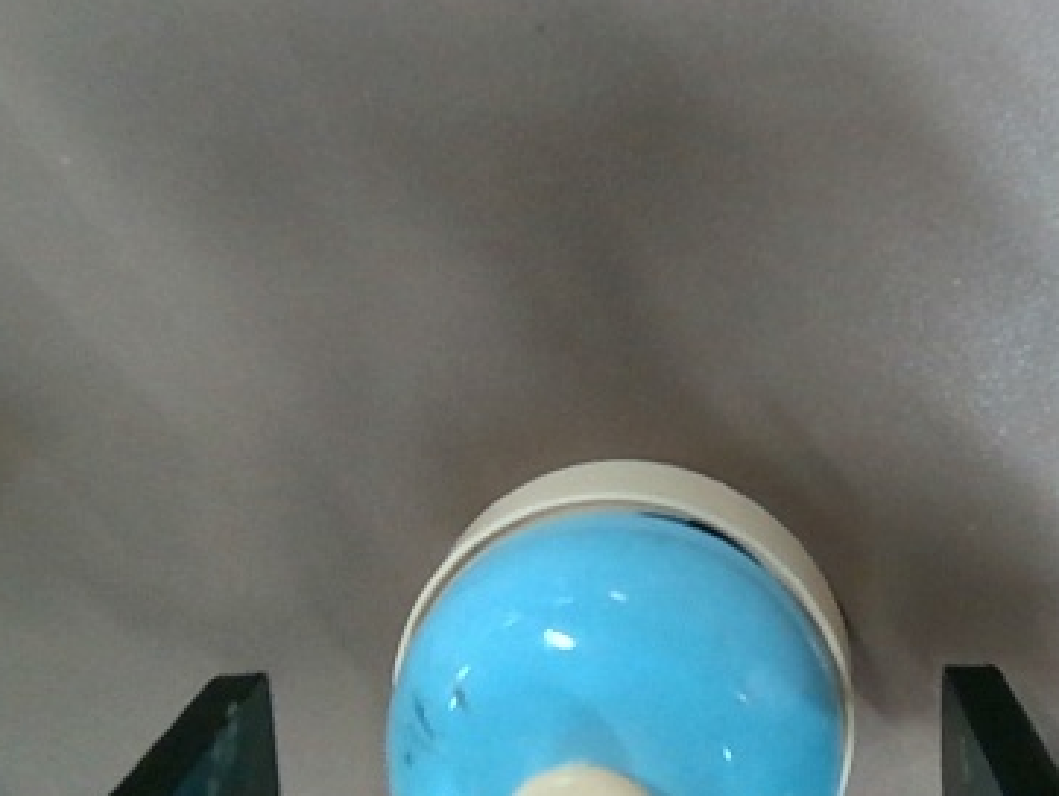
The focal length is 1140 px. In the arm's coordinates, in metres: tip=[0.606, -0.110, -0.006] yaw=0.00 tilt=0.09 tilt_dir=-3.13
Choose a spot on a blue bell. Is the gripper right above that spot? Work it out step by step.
Blue bell: pixel (621, 727)
Spot straight below the gripper: (608, 689)
Gap right in the picture ~ 0.008 m
Gap up in the picture ~ 0.016 m (as if seen from straight overhead; perspective puts the point's pixel below the landing spot)
Picture right, in the arm's axes = (cos(yaw), sin(yaw)) = (cos(0.00), sin(0.00)) = (1.000, 0.000)
Picture up, in the arm's axes = (-sin(yaw), cos(yaw)) = (0.000, 1.000)
Move = gap right * picture right + gap up * picture up = 0.008 * (1.000, 0.000) + 0.016 * (0.000, 1.000) = (0.008, 0.016) m
New position = tip + move = (0.606, -0.110) + (0.008, 0.016) = (0.614, -0.094) m
Length of the move = sqrt(0.008**2 + 0.016**2) = 0.018 m
Lined up (within 0.02 m)? 0.018 < 0.02, so yes
